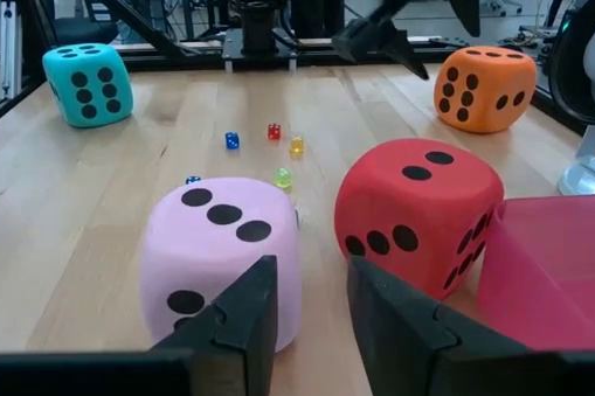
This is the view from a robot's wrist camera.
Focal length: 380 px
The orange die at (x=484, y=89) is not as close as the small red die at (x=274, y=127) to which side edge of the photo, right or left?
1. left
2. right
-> 1
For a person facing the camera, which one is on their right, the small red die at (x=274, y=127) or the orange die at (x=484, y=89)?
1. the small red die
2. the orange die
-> 1
